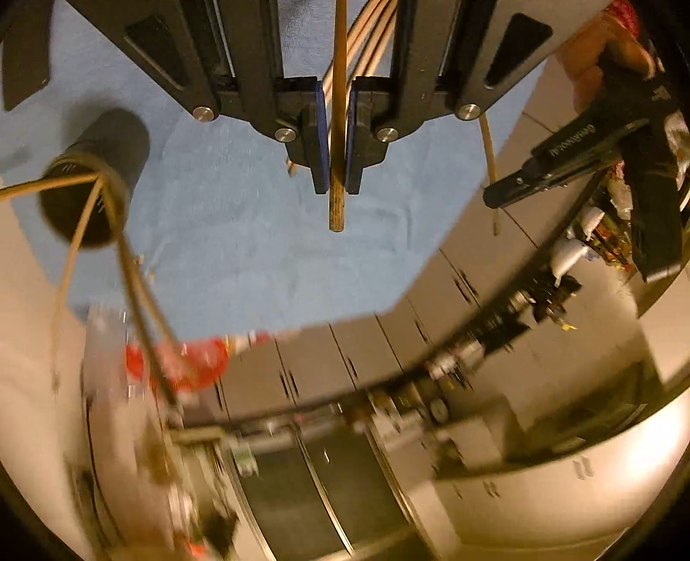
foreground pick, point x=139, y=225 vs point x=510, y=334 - point x=139, y=225
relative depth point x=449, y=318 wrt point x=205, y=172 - 1004mm
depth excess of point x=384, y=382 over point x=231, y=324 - 1031mm
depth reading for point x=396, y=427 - 1784mm
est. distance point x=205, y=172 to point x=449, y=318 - 1280mm
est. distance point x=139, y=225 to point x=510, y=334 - 1519mm
